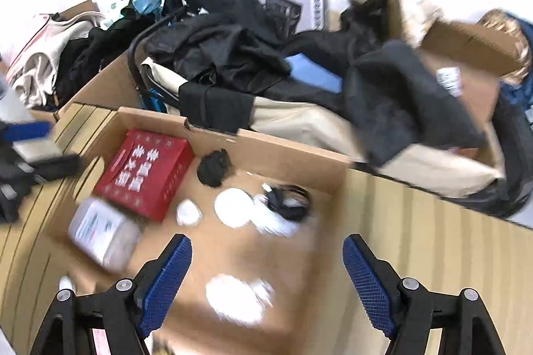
From the white plastic bottle at pixel (100,232) to the beige bag at pixel (302,125) it is 30.1 cm.
From the red carton at pixel (143,174) to the open cardboard box at pixel (306,151) it is 19.1 cm.
From the wooden slat table at pixel (443,239) to the white round lid at pixel (232,206) it is 28.3 cm.
The image puts the red carton at pixel (143,174) at a depth of 25.6 cm.
